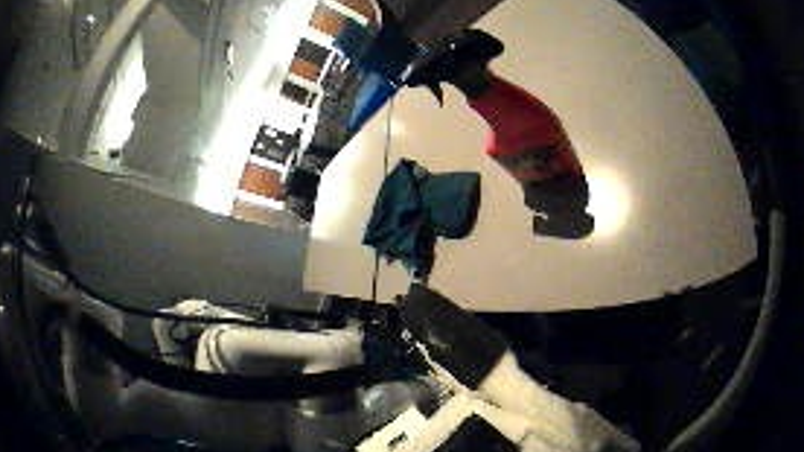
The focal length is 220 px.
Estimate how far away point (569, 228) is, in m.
0.26
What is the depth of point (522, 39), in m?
0.37
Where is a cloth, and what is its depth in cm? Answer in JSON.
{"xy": [420, 205], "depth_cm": 50.0}
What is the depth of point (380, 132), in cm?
92.5
